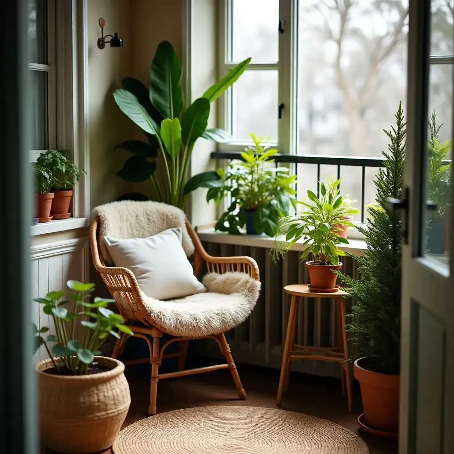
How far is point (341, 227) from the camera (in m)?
3.507
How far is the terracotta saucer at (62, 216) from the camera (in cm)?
349.8
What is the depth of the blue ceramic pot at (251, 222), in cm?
381.6
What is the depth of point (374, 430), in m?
2.930
